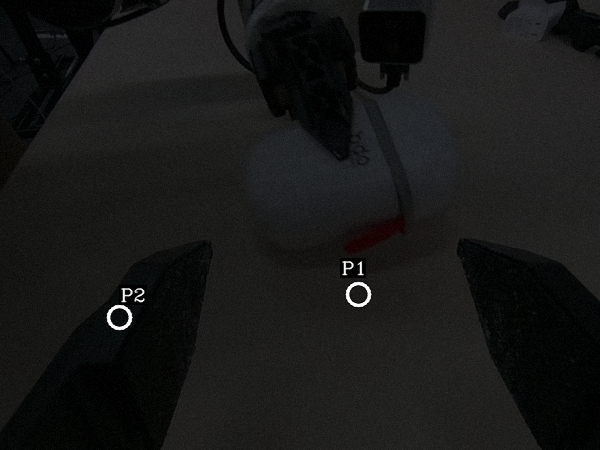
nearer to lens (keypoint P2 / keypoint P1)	Keypoint P2
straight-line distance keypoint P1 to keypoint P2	14 centimeters
